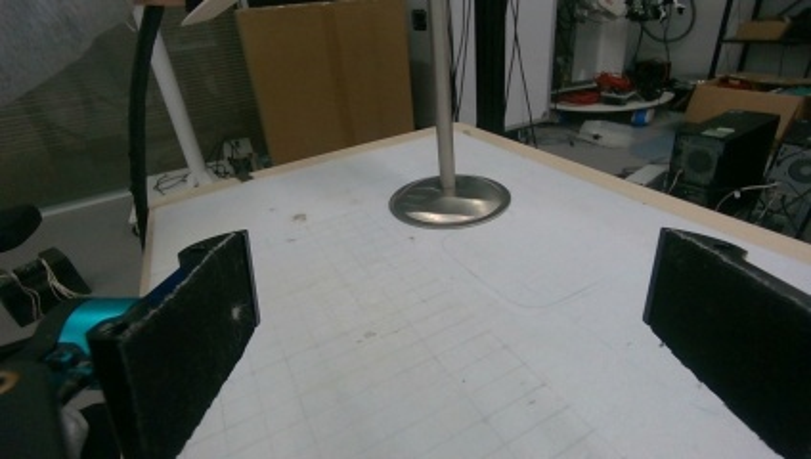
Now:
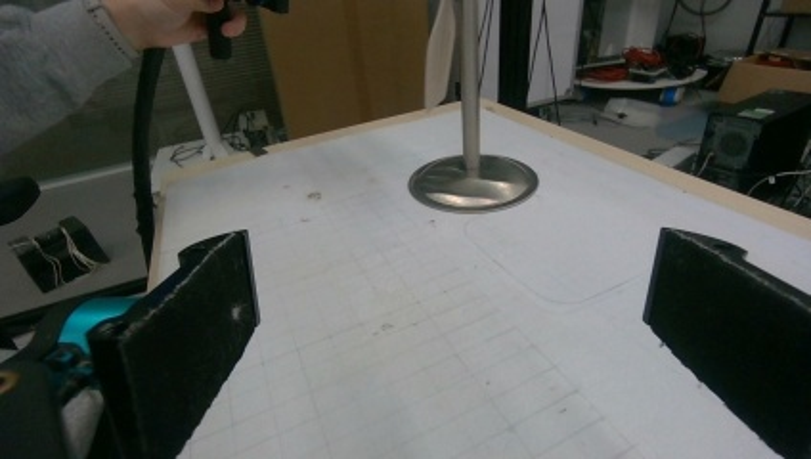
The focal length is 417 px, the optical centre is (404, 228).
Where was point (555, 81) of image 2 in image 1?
[530, 105]
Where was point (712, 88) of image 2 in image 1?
[679, 110]
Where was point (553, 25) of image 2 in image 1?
[527, 53]
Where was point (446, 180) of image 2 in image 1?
[424, 199]
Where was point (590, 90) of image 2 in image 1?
[565, 113]
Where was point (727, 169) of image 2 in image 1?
[696, 185]
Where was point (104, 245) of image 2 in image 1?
[85, 276]
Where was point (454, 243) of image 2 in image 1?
[432, 257]
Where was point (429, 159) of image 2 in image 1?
[408, 180]
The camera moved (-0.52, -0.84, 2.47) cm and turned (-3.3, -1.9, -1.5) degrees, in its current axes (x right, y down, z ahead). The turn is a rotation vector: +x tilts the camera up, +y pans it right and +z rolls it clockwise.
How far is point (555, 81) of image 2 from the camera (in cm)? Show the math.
Same point in image 1: (530, 105)
Lens distortion: small
With the camera's turn undone = (530, 105) rotated by (3.3, 1.9, 1.5) degrees = (551, 81)
Disparity in x = 551 - 555 = -4 px, too small to triangulate
Depth by eye ~ 245.6 cm
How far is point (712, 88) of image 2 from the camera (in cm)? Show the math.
Same point in image 1: (679, 110)
Lens distortion: small
With the camera's turn undone = (679, 110) rotated by (3.3, 1.9, 1.5) degrees = (708, 88)
Disparity in x = 708 - 712 = -4 px, too small to triangulate
Depth by eye ~ 284.1 cm
